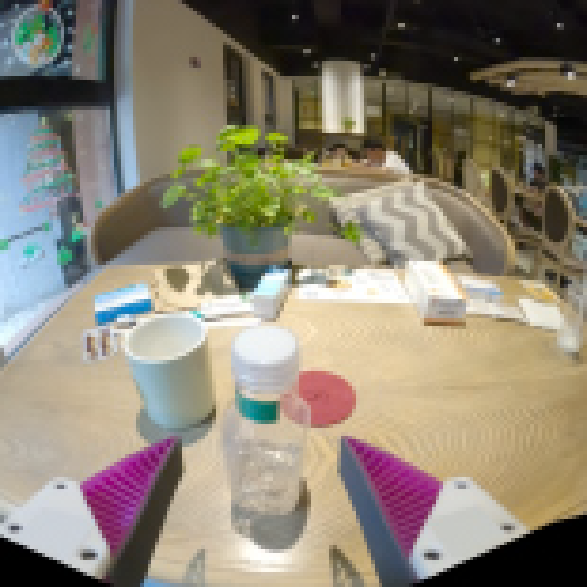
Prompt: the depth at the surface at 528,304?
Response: around 593 mm

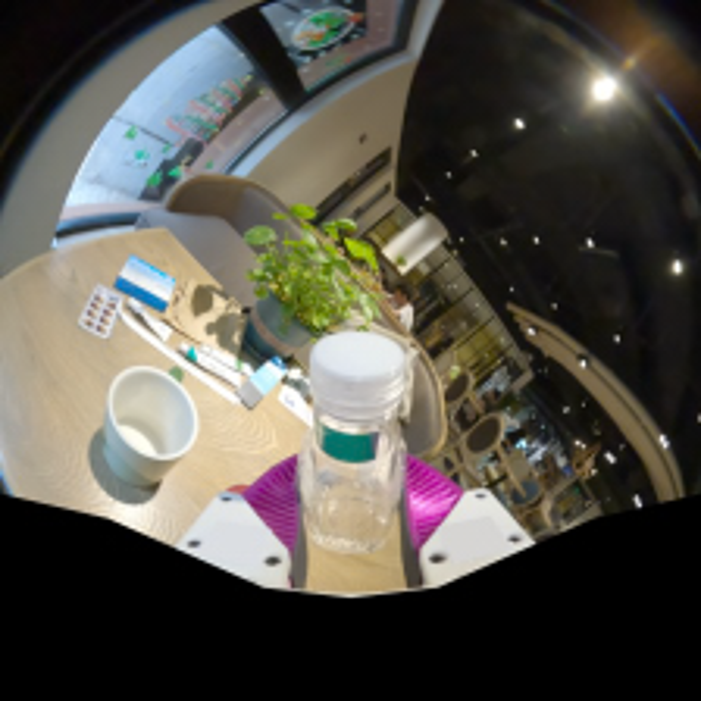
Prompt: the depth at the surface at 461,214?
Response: around 4190 mm

